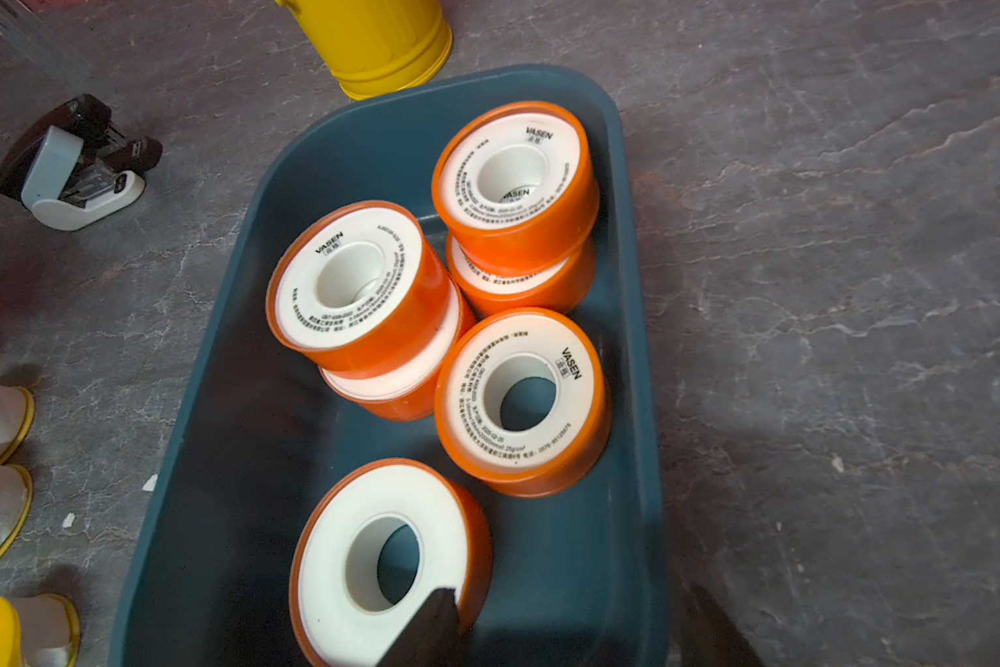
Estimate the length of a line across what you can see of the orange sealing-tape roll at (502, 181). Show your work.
Real size ≈ 7.7 cm
Edge pixels: (476, 119), (567, 256)
Size in the image = √((567 - 476)² + (256 - 119)²) = 164 px
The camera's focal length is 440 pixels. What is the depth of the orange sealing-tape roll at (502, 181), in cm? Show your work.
Depth = focal length × real size / size in the image = 440 × 7.7 / 164 = 20.7 cm
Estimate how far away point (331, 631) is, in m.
0.155
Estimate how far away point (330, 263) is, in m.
0.192
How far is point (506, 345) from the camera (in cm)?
18.8
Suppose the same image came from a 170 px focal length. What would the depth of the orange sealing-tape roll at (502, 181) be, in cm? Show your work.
Depth = focal length × real size / size in the image = 170 × 7.7 / 164 = 8.0 cm
